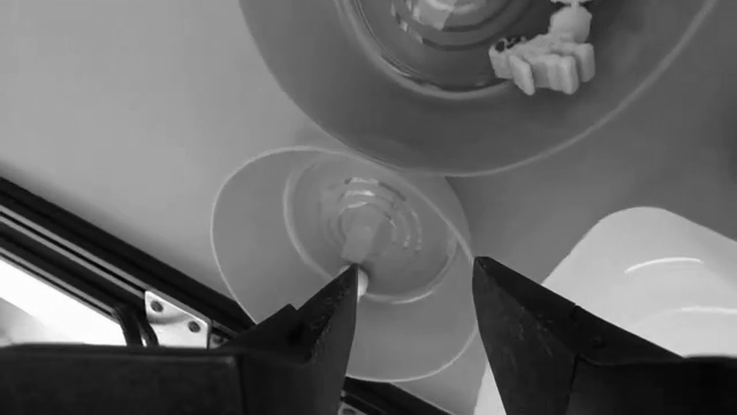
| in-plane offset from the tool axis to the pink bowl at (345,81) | Left: 0.020 meters, up: 0.054 meters. |
